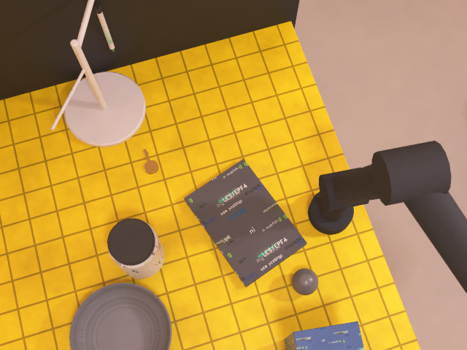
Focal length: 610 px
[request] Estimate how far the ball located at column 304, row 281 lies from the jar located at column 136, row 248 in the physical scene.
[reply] Taking depth into account, the jar located at column 136, row 248 and the ball located at column 304, row 281 are 0.290 m apart.
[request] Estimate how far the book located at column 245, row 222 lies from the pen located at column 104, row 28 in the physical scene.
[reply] Taking depth into account, the pen located at column 104, row 28 and the book located at column 245, row 222 are 0.420 m apart.
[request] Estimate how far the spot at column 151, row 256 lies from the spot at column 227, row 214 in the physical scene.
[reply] Taking depth into account, the spot at column 227, row 214 and the spot at column 151, row 256 are 0.184 m apart.
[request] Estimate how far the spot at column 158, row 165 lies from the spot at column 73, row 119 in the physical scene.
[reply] Taking depth into account, the spot at column 73, row 119 and the spot at column 158, row 165 are 0.186 m apart.
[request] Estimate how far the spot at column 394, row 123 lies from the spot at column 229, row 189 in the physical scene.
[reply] Taking depth into account, the spot at column 229, row 189 and the spot at column 394, row 123 are 1.191 m apart.
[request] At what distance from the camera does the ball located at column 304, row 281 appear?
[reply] The distance between the lens and the ball located at column 304, row 281 is 1.033 m.
